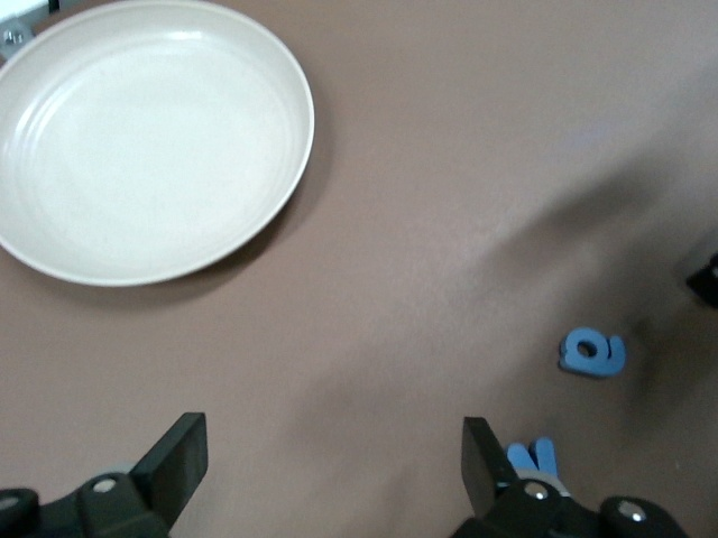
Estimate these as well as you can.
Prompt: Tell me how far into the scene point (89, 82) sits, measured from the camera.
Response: 286 mm, roughly.

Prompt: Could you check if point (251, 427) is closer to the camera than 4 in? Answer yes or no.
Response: No.

